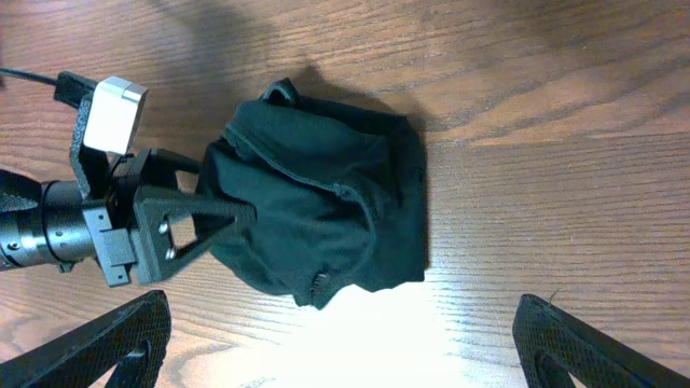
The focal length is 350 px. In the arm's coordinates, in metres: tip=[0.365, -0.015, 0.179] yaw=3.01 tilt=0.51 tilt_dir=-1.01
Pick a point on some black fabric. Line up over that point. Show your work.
Black fabric: pixel (313, 157)
Spot straight below the gripper: (423, 229)
Gap right in the picture ≈ -0.074 m
Gap up in the picture ≈ 0.053 m
Picture right, in the arm's axes = (cos(yaw), sin(yaw)) = (cos(3.01), sin(3.01)) = (-0.991, 0.131)
Picture up, in the arm's axes = (-sin(yaw), cos(yaw)) = (-0.131, -0.991)
Move = gap right × picture right + gap up × picture up = -0.074 × (-0.991, 0.131) + 0.053 × (-0.131, -0.991) = (0.066, -0.062) m
New position = tip + move = (0.365, -0.015) + (0.066, -0.062) = (0.431, -0.077) m
Length of the move = √(0.066² + (-0.062)²) = 0.091 m
Lined up before moving (within 0.02 m)? 0.091 ≥ 0.02, so no
